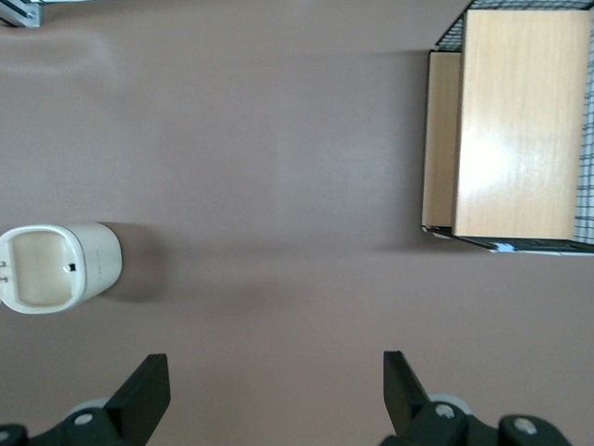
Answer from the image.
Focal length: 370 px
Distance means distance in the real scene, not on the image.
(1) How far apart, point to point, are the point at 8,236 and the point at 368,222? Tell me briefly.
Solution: I'd say 0.55 metres.
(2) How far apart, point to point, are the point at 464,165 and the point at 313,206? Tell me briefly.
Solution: I'd say 0.26 metres.
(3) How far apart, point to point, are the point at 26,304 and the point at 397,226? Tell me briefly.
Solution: I'd say 0.59 metres.
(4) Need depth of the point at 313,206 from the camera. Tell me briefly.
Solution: Around 0.64 metres.
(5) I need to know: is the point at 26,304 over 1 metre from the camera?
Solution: No.
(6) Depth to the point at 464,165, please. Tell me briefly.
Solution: 0.47 metres or so.
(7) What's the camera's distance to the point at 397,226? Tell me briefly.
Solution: Around 0.63 metres.
